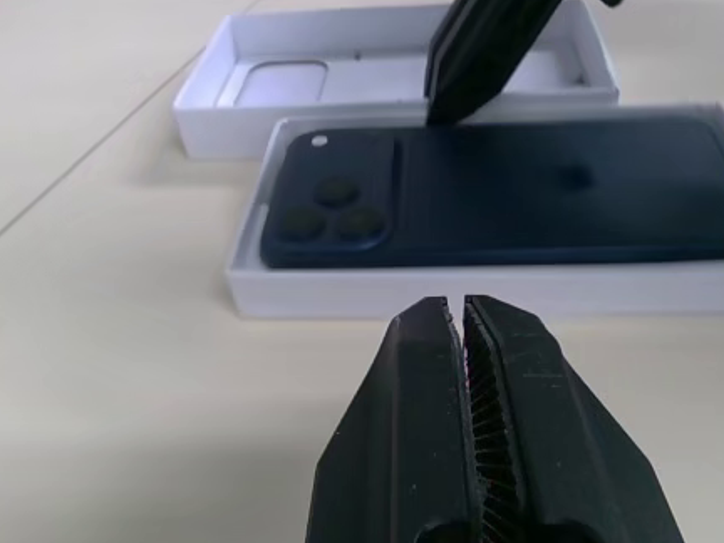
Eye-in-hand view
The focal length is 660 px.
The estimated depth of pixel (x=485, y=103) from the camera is 24.8 cm.
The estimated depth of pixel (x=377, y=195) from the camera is 22.0 cm.
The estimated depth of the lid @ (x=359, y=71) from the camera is 31.9 cm.
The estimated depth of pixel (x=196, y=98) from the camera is 29.2 cm.
